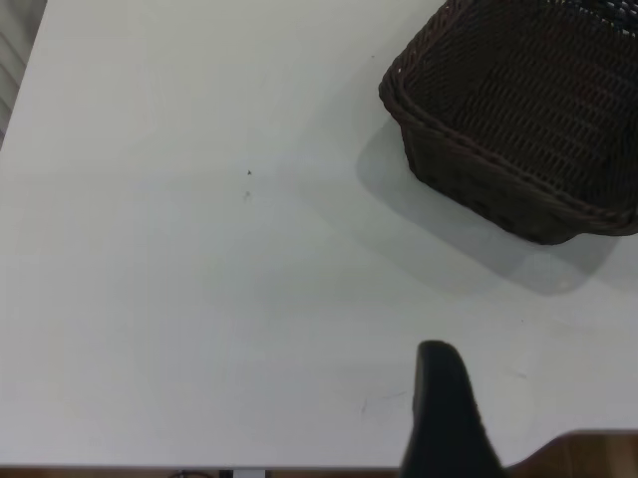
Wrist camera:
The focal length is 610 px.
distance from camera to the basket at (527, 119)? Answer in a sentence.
I'd estimate 50.3 cm.
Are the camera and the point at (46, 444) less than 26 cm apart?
no
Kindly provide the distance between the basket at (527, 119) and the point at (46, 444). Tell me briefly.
~43.2 cm
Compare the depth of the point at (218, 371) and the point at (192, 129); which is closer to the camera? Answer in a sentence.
It looks like the point at (218, 371) is nearer.
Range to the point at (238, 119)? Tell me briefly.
53.3 cm, roughly.
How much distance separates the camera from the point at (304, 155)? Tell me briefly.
51.3 cm or so.
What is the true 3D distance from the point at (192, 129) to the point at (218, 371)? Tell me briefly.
21.8 cm
